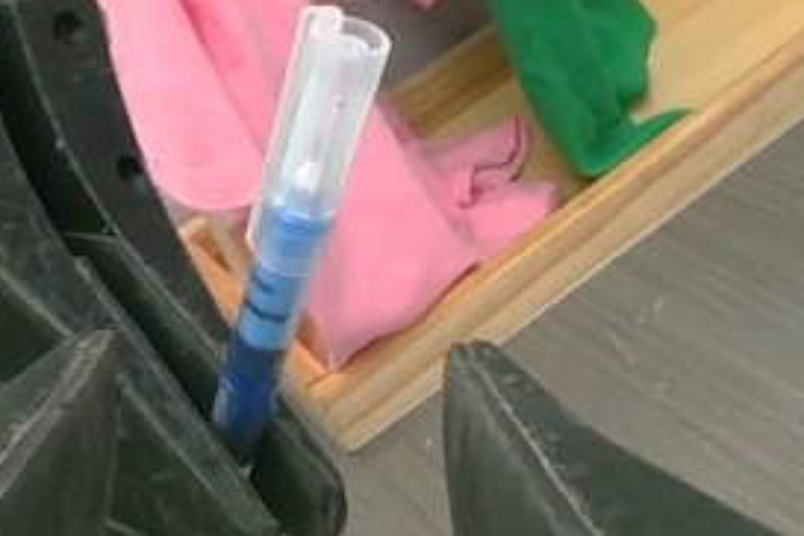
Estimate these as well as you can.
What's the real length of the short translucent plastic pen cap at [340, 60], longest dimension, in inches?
1.5

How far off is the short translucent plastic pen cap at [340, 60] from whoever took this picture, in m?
0.158

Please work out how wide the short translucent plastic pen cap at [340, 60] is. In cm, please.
1.3

